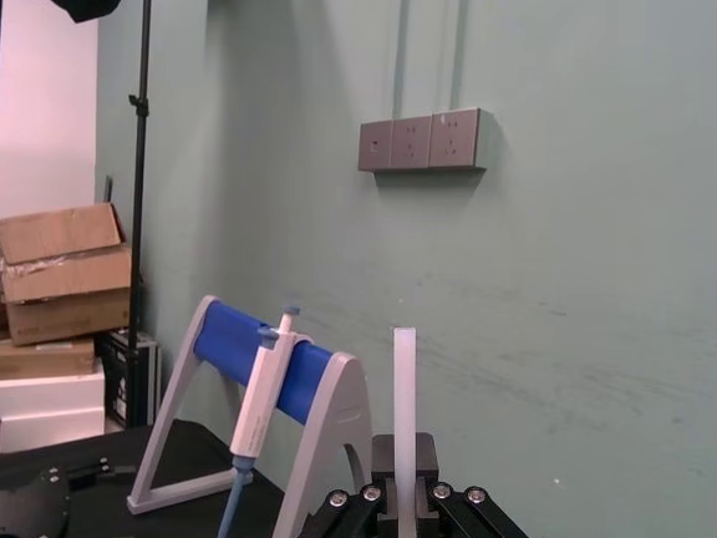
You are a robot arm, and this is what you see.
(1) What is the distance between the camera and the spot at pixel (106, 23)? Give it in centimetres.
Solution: 231.0 centimetres
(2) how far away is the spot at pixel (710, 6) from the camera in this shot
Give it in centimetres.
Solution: 54.1 centimetres
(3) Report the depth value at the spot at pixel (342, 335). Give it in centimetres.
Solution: 101.0 centimetres
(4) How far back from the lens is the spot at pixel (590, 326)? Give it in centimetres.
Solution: 63.2 centimetres
